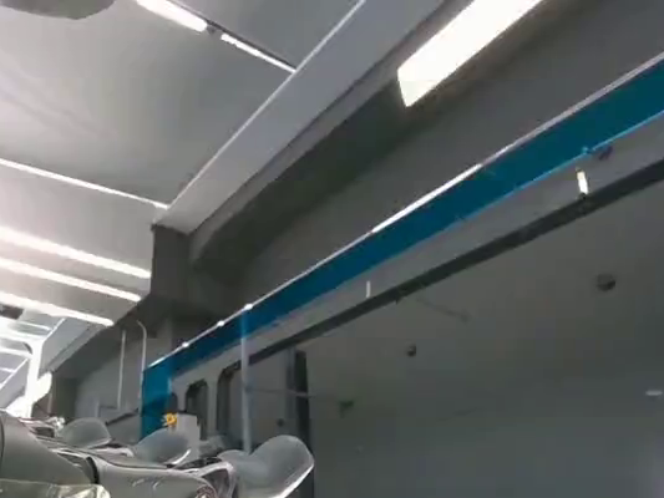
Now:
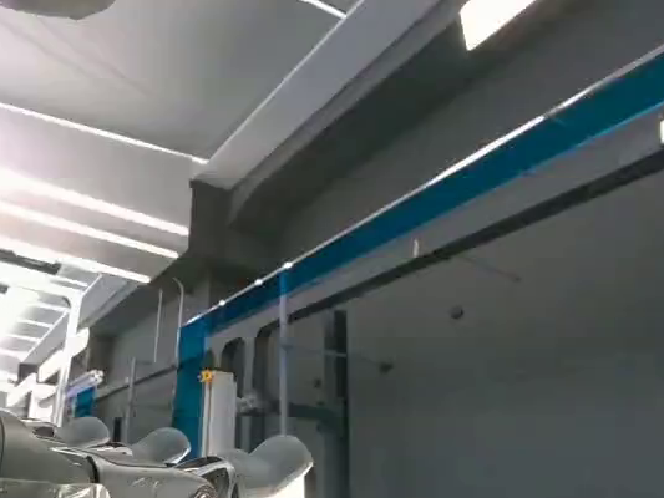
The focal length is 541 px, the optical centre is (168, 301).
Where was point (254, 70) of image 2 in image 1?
[210, 120]
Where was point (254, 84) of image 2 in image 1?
[211, 133]
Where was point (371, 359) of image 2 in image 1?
[332, 397]
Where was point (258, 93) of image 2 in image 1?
[215, 142]
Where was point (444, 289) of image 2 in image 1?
[397, 328]
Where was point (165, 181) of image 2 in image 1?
[125, 225]
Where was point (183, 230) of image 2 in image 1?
[145, 274]
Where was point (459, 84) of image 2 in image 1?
[399, 137]
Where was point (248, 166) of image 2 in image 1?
[207, 210]
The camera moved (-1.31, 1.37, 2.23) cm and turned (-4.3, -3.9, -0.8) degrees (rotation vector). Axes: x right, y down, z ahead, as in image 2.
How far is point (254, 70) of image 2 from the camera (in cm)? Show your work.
Match in image 1: (210, 120)
Lens distortion: small
With the camera's turn undone = (210, 120) rotated by (4.3, 3.9, 0.8) degrees = (252, 73)
Disparity in y = 73 − 70 = 3 px, too small to triangulate
Estimated depth ≈ 365.9 cm
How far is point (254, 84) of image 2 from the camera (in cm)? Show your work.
Match in image 1: (211, 133)
Lens distortion: small
With the camera's turn undone = (211, 133) rotated by (4.3, 3.9, 0.8) degrees = (253, 87)
Disparity in y = 87 − 84 = 3 px, too small to triangulate
Estimated depth ≈ 376.9 cm
